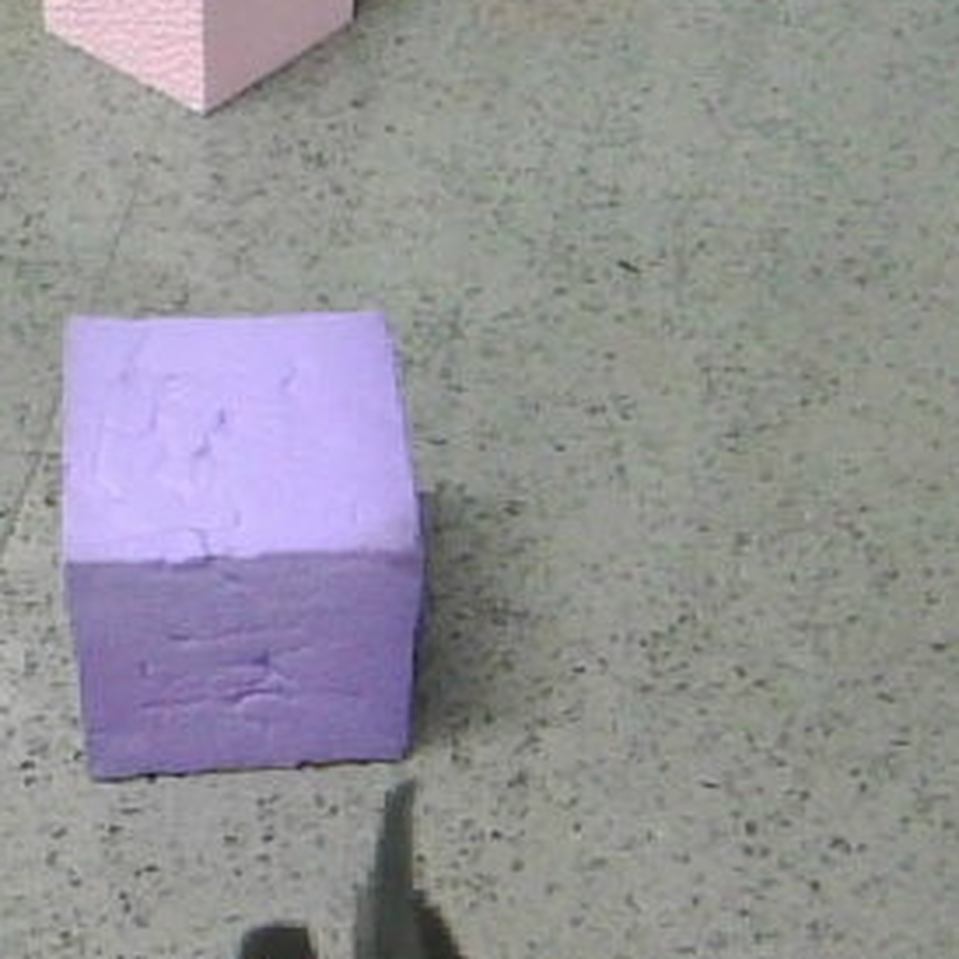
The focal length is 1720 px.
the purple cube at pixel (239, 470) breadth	5.7 centimeters
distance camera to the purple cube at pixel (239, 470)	28.5 centimeters
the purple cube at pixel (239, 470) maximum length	8.0 centimeters
